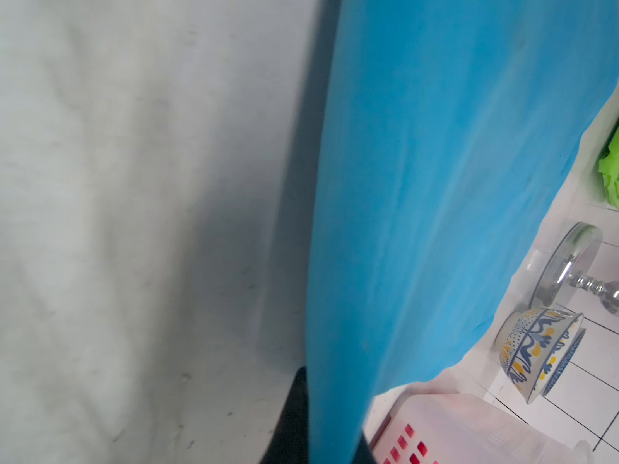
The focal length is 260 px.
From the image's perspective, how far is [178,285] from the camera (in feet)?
0.268

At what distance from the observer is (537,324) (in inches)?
12.12

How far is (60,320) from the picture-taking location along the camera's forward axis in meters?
0.067

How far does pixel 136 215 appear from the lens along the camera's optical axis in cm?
6.7

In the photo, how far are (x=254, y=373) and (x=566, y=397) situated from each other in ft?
2.130

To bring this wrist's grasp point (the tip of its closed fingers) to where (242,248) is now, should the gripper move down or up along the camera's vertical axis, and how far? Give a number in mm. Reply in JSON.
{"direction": "up", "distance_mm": 46}

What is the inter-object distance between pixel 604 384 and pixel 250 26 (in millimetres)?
716

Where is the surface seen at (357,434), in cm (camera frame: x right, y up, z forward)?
(1.2, -4.7, 6.4)

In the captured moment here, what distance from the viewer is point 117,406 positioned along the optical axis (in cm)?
8.6

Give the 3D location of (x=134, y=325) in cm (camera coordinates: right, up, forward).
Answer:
(-5.1, -2.6, 7.8)

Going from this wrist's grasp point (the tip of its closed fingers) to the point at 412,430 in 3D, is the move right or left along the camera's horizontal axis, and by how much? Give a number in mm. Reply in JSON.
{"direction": "right", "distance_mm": 84}

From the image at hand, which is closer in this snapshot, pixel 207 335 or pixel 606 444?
pixel 207 335

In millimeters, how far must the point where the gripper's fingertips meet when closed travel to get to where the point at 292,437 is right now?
30

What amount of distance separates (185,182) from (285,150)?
0.098ft

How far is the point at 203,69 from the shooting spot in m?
0.062

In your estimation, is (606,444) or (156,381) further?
(606,444)

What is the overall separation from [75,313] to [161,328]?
22mm

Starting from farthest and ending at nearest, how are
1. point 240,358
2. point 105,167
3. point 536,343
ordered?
point 536,343 > point 240,358 > point 105,167

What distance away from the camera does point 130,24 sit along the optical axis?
0.177 ft

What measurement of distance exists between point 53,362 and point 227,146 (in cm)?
6.9

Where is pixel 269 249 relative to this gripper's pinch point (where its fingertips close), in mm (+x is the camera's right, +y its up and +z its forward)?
(-19, 45, 1)

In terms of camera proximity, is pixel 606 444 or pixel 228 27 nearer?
pixel 228 27

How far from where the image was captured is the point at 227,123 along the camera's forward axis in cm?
7.0

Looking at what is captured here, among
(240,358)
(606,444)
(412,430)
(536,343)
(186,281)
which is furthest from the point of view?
(606,444)

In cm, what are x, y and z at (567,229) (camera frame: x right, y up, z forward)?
(36.9, 0.4, 35.4)

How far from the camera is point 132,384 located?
0.281ft

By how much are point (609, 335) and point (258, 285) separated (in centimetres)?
67.3
